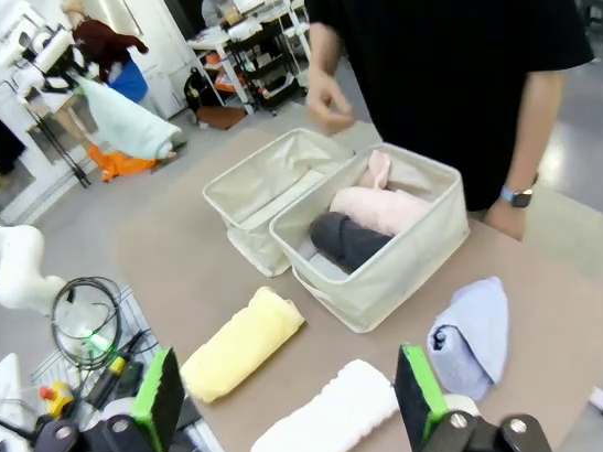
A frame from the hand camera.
Which is farther from the spot the photo was taken from, pixel (92, 241) or pixel (256, 313)?
pixel (92, 241)

Measure how far pixel (257, 78) and pixel (92, 241) are from each other.
1.913 meters

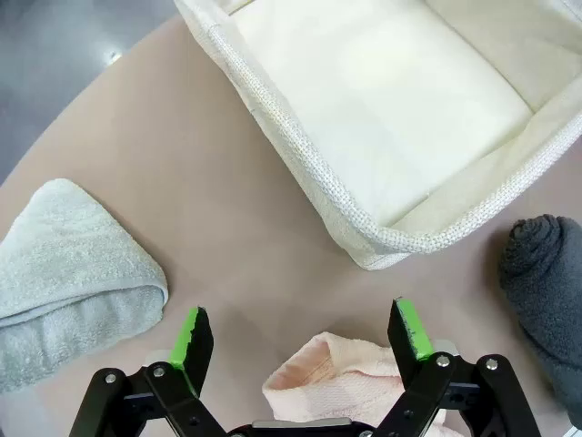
Which is farther from the spot the photo was taken from, pixel (450, 363) or pixel (25, 63)?
pixel (25, 63)

Measure how far pixel (450, 363) and pixel (463, 63) are from each other.
0.254 meters

